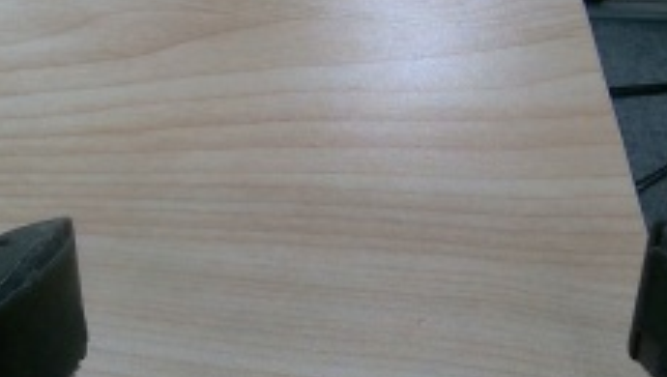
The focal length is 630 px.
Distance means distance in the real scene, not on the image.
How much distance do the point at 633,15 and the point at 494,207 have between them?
3.784ft

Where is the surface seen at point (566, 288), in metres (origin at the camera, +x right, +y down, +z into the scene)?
(0.048, 0.021, 0.132)

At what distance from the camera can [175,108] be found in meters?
0.167

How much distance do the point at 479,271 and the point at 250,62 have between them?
8.8 cm

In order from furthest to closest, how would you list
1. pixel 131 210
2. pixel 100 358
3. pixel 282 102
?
pixel 282 102 > pixel 131 210 > pixel 100 358

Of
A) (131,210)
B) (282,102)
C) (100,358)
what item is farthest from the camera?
(282,102)

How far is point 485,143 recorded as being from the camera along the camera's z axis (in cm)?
15.9

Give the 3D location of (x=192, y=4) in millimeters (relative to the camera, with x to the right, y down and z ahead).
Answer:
(-44, -58, 198)

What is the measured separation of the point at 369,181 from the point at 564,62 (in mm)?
71

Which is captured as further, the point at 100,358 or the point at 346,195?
the point at 346,195

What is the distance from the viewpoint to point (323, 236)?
0.140 metres

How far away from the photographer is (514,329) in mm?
126

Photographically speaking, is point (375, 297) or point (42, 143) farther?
point (42, 143)

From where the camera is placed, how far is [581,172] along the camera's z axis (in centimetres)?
15.3

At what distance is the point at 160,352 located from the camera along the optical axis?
0.121 metres

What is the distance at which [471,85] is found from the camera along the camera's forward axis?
17.3 centimetres

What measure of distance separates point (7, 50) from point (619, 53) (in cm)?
109.1

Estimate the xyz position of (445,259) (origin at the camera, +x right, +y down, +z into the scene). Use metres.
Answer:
(0.024, 0.015, 0.136)

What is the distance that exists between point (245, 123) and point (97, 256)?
0.167 feet

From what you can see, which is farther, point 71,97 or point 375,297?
point 71,97

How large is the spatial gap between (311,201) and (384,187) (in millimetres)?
18

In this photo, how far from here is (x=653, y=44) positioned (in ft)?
3.625

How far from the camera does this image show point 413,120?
0.165 meters
